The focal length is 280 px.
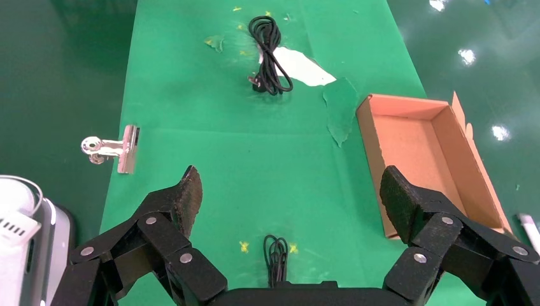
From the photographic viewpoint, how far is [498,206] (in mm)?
428

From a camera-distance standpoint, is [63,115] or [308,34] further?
[308,34]

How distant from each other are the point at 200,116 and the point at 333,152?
9.01 inches

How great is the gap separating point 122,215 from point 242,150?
188mm

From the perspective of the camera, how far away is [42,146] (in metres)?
0.377

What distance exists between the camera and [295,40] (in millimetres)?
581

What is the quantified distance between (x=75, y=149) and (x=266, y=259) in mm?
305

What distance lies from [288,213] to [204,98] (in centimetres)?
23.3

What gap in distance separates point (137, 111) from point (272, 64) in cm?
24.4

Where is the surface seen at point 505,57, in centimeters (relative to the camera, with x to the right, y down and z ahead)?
(65.7, -27.6, 77.1)

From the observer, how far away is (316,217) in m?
0.413

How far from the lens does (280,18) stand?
1.975 ft

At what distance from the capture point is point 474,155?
0.470 meters

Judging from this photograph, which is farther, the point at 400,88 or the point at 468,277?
the point at 400,88

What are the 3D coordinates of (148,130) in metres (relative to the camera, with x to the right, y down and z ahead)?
(-0.185, -0.039, 0.414)

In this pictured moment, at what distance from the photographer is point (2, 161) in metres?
0.357

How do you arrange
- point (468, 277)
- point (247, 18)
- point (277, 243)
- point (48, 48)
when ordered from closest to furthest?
point (468, 277) → point (277, 243) → point (48, 48) → point (247, 18)

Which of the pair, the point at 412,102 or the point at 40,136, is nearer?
the point at 40,136

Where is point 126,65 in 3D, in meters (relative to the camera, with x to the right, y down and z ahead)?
(-0.244, -0.152, 0.464)

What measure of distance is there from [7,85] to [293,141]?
0.435m

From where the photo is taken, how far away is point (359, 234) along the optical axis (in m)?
0.416

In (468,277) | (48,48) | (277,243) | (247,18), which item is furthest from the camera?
(247,18)

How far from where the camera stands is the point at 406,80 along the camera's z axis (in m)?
0.612
